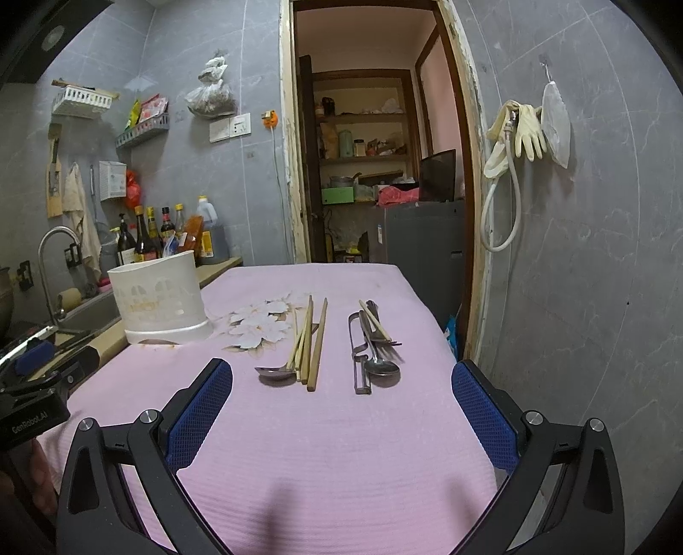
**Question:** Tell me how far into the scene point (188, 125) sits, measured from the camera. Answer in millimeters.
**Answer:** 787mm

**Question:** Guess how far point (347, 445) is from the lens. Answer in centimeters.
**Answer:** 17.5cm

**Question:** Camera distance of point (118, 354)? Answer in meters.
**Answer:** 0.324m

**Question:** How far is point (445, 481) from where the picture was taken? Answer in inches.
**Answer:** 5.1in

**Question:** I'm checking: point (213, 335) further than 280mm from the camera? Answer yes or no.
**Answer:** yes

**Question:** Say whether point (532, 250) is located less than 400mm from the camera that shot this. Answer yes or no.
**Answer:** no

